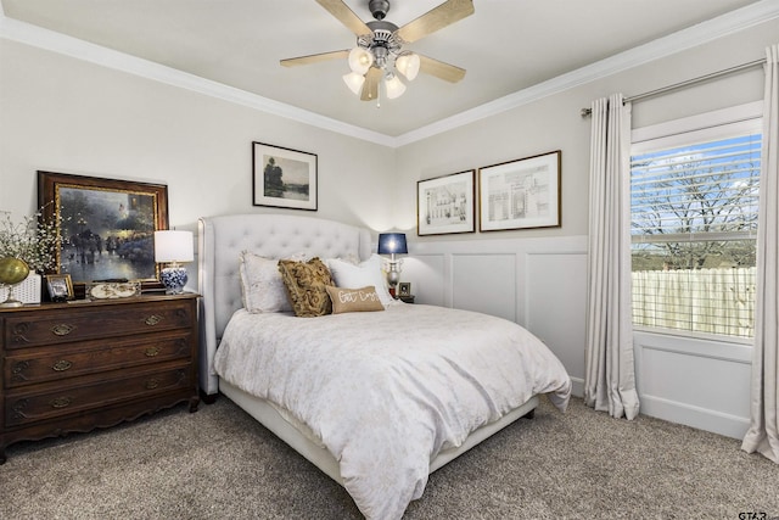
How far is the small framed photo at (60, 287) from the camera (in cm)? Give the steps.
Edge pixels: (47, 287), (73, 287)
Actual size ≈ 16.5 cm
Apparent size = 73 - 47 = 26 px
Focal length ≈ 380 px
Depth = focal length × actual size / apparent size = 380 × 16.5 / 26 = 241.2 cm
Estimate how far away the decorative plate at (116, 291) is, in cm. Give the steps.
Edge pixels: (86, 291), (141, 289)
Actual size ≈ 36.5 cm
Apparent size = √((141 - 86)² + (291 - 289)²) = 55 px
Depth = focal length × actual size / apparent size = 380 × 36.5 / 55 = 252.2 cm
